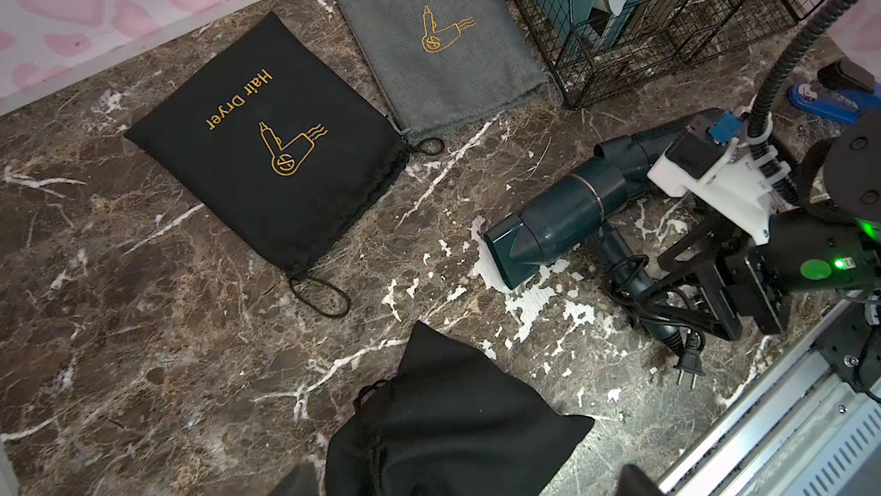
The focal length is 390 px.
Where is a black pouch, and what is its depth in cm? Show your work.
Location: (271, 140)
Edges: (197, 72), (357, 218)
Span in the image = sqrt((357 - 197)^2 + (218 - 72)^2) = 217 px
Physical span: about 24.1 cm
Depth = focal length * physical span / span in the image = 390 * 24.1 / 217 = 43.3 cm
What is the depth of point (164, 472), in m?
0.357
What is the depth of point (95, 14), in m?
0.432
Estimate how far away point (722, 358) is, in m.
0.443
